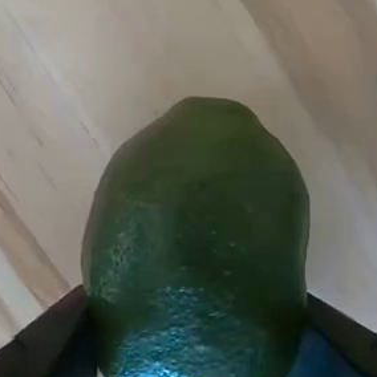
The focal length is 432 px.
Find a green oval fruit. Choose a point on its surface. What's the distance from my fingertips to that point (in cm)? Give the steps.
Where the fingertips would meet: pixel (184, 307), depth ≈ 11.0 cm
Green oval fruit: pixel (195, 260), depth ≈ 7.7 cm
Ahead = object depth − fingertip depth = 7.7 − 11.0 = -3.3 cm
Right of the fingertips ≈ -0.1 cm
Down from the fingertips ≈ -1.4 cm
Distance = √(ahead² + right² + down²) = √((-3.3)² + (-0.1)² + (-1.4)²) = 3.6 cm
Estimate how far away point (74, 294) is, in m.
0.098
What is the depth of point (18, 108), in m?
0.113
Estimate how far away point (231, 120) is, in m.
0.086
